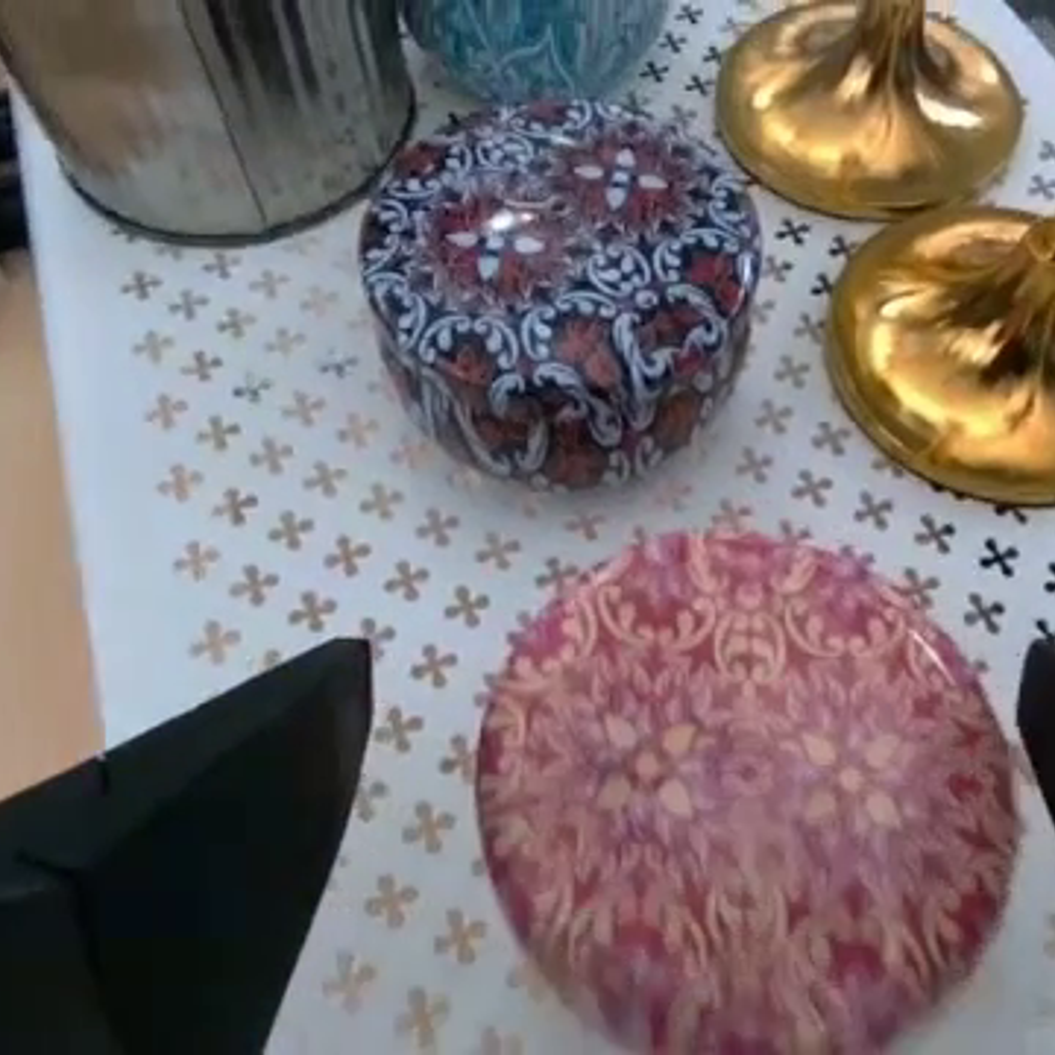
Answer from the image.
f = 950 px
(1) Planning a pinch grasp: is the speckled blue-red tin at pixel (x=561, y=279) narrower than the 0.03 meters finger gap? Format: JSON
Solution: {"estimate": false}
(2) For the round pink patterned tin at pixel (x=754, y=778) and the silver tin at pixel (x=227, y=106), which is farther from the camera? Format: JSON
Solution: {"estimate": "silver tin"}
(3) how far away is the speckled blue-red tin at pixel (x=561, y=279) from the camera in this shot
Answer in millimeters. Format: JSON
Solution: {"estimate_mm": 137}
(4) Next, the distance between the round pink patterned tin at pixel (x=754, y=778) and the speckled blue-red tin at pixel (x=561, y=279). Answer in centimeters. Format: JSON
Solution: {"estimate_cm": 7.8}
